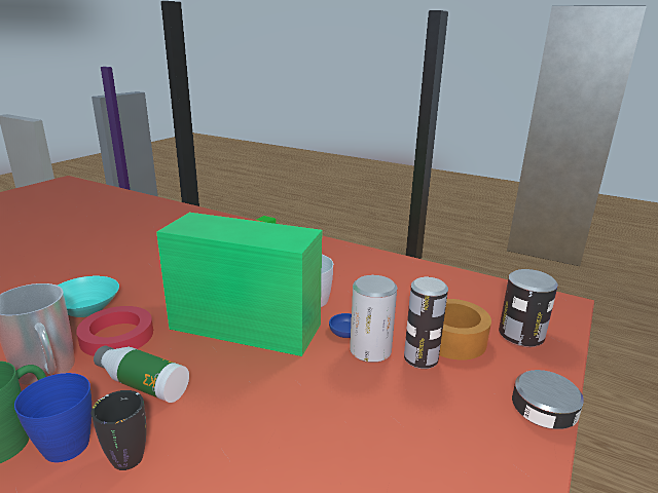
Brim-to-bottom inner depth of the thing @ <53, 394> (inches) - 3.0 inches
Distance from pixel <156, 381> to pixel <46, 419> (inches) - 5.5 inches
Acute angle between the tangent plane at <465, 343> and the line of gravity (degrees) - 0 deg
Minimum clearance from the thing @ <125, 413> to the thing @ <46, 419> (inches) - 0.7 inches
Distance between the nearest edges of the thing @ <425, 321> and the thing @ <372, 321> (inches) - 0.8 inches
